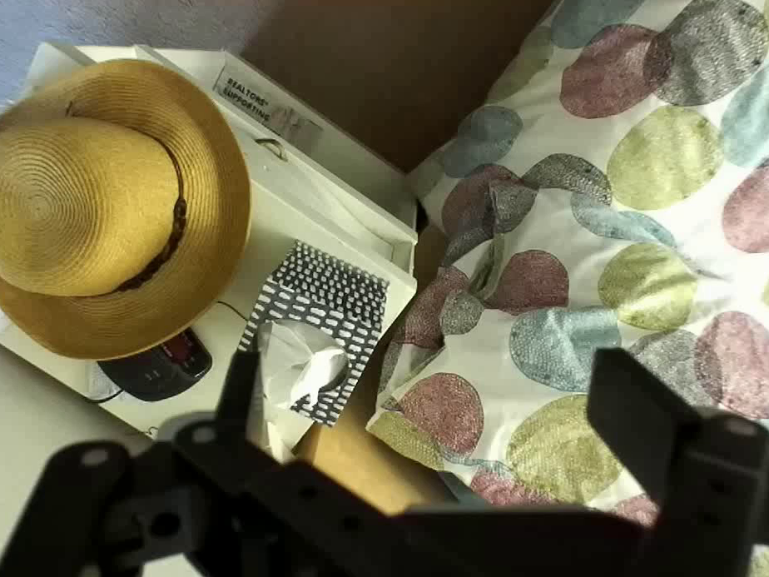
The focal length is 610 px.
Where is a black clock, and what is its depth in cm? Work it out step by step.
Position in the image: (166, 368)
Opposite edges: (117, 386), (208, 352)
Apparent span = √((208 - 117)² + (386 - 352)²) = 97 px
Real span ≈ 11.6 cm
Depth = focal length · real span / apparent span = 610 · 11.6 / 97 = 72.9 cm
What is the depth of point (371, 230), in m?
0.804
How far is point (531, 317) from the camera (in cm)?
79.0
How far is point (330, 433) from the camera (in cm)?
79.4
